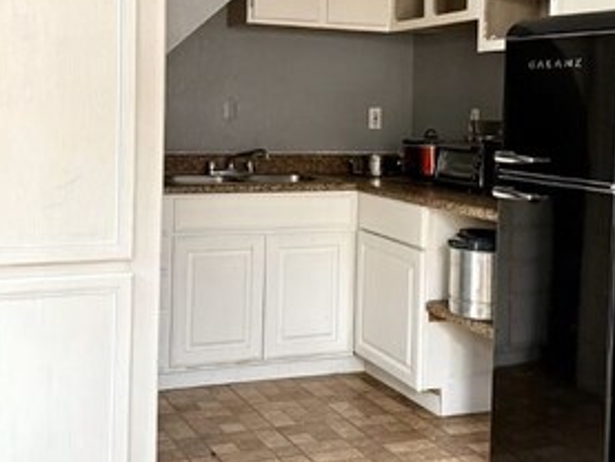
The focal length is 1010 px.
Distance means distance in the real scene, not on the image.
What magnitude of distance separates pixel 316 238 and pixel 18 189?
186cm

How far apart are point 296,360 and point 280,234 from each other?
23.7 inches

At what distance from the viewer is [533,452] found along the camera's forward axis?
127 inches

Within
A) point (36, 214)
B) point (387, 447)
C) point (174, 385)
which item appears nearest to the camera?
point (36, 214)

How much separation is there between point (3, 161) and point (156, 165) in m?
0.44

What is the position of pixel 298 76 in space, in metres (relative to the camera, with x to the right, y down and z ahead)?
(-0.04, -0.77, 5.04)

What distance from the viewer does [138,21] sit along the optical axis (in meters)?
2.93

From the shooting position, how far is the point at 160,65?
2.96 meters

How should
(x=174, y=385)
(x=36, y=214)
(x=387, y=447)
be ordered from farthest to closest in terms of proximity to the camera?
(x=174, y=385) → (x=387, y=447) → (x=36, y=214)

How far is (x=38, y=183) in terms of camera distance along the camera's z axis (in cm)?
287

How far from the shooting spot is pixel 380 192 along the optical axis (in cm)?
436

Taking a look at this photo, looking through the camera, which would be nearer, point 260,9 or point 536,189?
point 536,189

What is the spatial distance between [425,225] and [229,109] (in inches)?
52.9

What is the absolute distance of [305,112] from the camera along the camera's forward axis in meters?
5.07

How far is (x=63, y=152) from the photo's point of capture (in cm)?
288

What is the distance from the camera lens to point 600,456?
2933mm

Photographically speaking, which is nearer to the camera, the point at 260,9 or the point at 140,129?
the point at 140,129

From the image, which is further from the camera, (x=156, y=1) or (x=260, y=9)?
(x=260, y=9)

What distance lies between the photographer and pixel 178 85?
4.78 metres

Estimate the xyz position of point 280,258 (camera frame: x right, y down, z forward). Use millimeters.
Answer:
(-116, 120, 4438)

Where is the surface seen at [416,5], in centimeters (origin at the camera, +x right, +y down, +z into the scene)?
(52, -109, 485)

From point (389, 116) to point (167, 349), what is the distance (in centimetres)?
179

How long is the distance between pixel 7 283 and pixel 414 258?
1.79 meters
